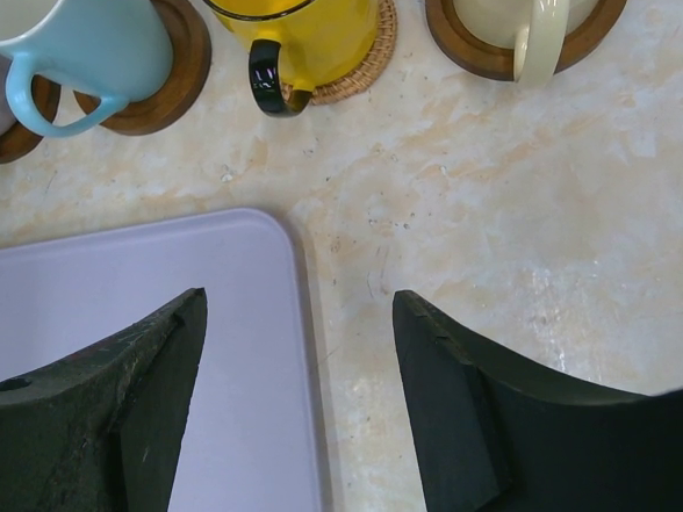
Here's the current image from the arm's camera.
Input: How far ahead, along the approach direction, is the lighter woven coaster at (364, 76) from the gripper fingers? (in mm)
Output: 175
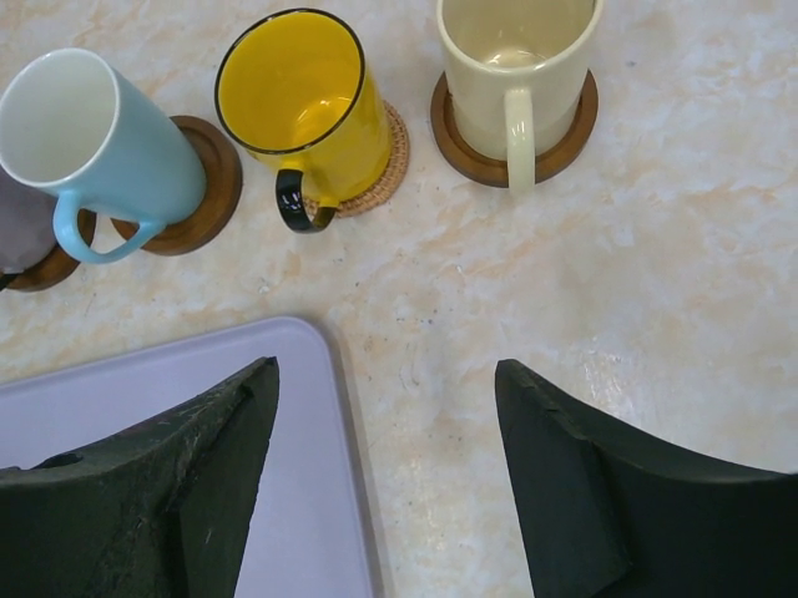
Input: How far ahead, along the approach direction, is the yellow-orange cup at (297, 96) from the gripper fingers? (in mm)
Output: 238
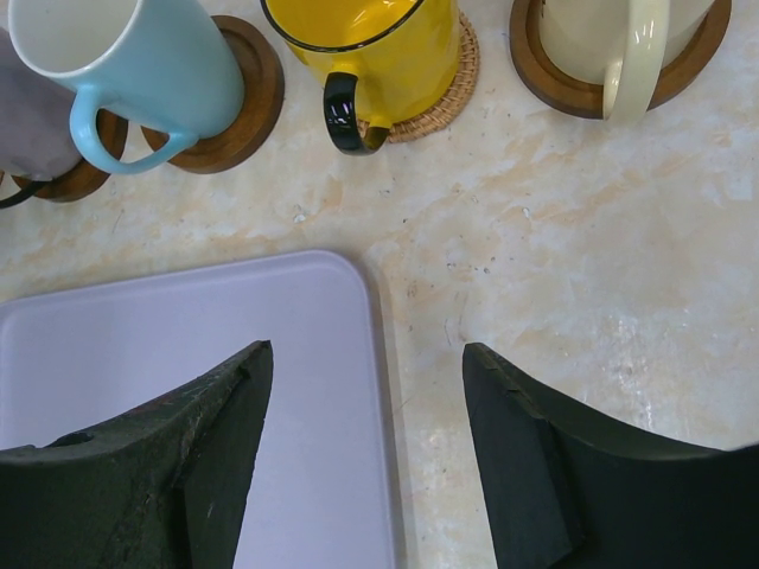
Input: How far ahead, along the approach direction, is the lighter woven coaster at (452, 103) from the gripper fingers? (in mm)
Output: 176
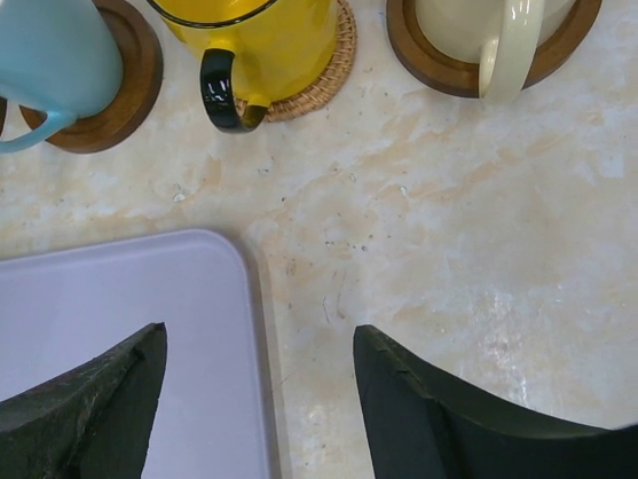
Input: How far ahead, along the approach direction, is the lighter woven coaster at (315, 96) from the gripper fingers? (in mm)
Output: 169
